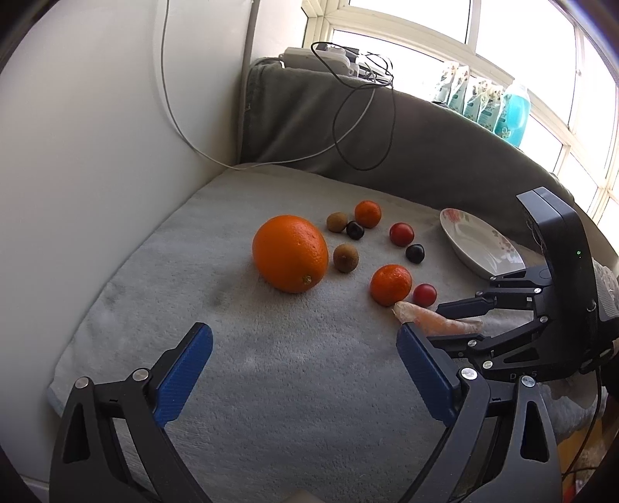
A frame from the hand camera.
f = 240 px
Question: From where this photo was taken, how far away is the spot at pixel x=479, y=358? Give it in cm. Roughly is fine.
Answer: 12 centimeters.

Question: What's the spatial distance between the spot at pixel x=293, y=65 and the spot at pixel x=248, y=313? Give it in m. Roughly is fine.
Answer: 0.43 meters.

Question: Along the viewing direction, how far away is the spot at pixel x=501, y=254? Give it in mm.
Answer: 306 millimeters.

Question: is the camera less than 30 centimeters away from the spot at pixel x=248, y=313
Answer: Yes.

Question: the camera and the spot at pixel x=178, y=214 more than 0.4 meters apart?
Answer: No.

